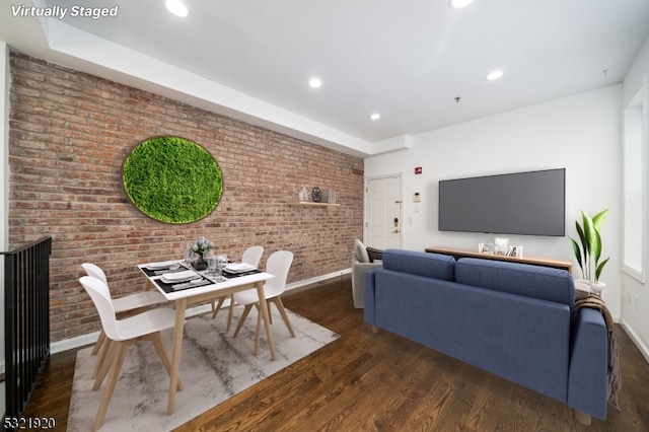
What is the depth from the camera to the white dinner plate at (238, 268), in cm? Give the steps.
Edge pixels: (223, 269), (256, 267)
Physical span across the line of sight ~ 31.2 cm
Apparent span = sqrt((256 - 223)**2 + (269 - 267)**2) = 33 px
Focal length ~ 240 px
Depth = focal length * physical span / apparent span = 240 * 31.2 / 33 = 226.9 cm
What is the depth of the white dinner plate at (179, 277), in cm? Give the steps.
Edge pixels: (159, 279), (198, 274)
Physical span across the line of sight ~ 31.6 cm
Apparent span = sqrt((198 - 159)**2 + (279 - 274)**2) = 39 px
Depth = focal length * physical span / apparent span = 240 * 31.6 / 39 = 194.5 cm
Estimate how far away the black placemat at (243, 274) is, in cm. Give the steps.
Edge pixels: (221, 273), (261, 272)
Physical span across the line of sight ~ 34.4 cm
Apparent span = sqrt((261 - 221)**2 + (273 - 272)**2) = 40 px
Depth = focal length * physical span / apparent span = 240 * 34.4 / 40 = 206.4 cm
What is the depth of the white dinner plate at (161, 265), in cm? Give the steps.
Edge pixels: (143, 267), (178, 263)
Physical span across the line of sight ~ 35.2 cm
Apparent span = sqrt((178 - 143)**2 + (267 - 263)**2) = 35 px
Depth = focal length * physical span / apparent span = 240 * 35.2 / 35 = 241.4 cm
